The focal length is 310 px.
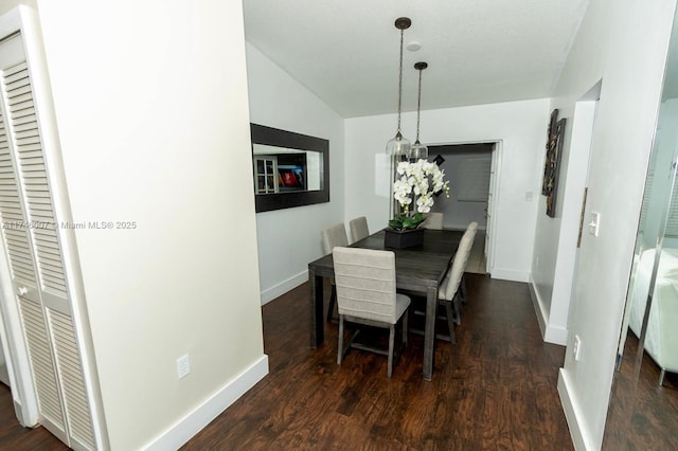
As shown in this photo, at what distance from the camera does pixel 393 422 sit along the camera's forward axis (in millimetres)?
1764

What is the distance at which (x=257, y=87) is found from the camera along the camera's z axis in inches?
123

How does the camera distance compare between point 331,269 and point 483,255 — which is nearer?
point 331,269

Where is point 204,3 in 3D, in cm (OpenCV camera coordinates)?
(-71, -117, 162)

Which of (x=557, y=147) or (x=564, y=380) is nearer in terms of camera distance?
(x=564, y=380)

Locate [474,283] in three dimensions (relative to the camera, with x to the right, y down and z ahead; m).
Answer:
(1.79, 0.77, 4.09)

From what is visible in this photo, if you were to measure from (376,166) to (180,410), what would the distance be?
3986 mm

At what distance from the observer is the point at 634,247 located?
3.77 feet

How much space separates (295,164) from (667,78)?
10.4 ft

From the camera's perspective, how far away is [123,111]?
1.29 meters

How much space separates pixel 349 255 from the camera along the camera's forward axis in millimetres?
2021

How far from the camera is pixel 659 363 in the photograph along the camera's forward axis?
1027 millimetres

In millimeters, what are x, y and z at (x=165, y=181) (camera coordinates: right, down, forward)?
(-827, -210, 1468)

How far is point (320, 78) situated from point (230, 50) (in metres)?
2.01

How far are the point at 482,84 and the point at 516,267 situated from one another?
95.1 inches

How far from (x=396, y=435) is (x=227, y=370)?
1.06m

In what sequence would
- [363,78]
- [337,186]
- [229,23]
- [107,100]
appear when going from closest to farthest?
[107,100]
[229,23]
[363,78]
[337,186]

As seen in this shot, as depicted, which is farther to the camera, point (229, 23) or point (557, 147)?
point (557, 147)

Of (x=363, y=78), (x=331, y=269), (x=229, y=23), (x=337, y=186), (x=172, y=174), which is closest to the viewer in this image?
(x=172, y=174)

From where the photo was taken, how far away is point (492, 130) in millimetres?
4062

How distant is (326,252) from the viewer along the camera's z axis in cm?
297

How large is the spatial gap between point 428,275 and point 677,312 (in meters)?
1.22

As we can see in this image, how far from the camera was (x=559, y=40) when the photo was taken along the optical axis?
257cm
